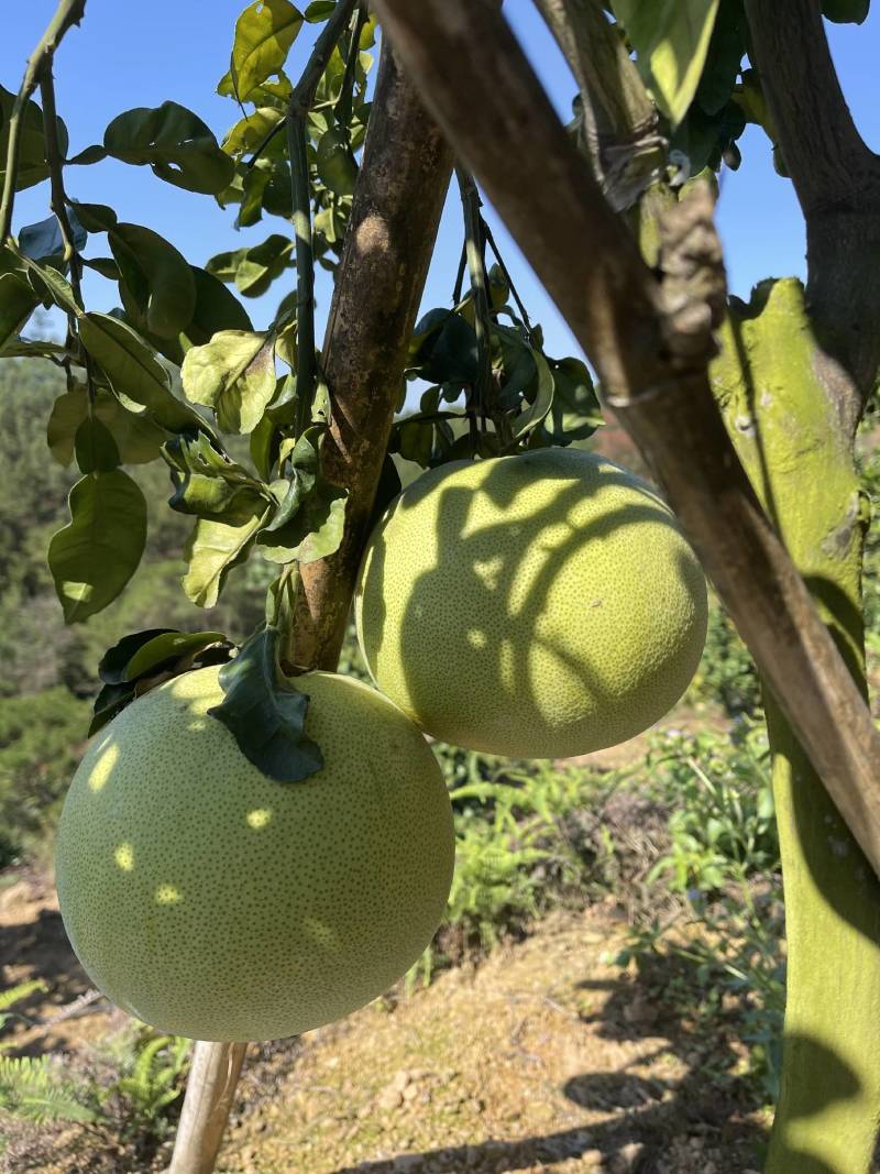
The green pomelo @ 253,862 is how far from point 579,203?
[A] 65 mm
[B] 655 mm
[C] 141 mm
[D] 304 mm
Answer: D
Tell me how far into the scene the green pomelo @ 253,862 sits, measured from the camera.
[A] 510 mm
[B] 228 mm
[C] 341 mm
[D] 152 mm
Answer: A
What distance separates point 829,546 from point 798,446?
[A] 134 mm
[B] 91 mm
[C] 62 mm
[D] 42 mm
Answer: D
distance camera point 579,203
[A] 110 mm
[B] 319 mm
[C] 187 mm
[D] 64 mm
Answer: B
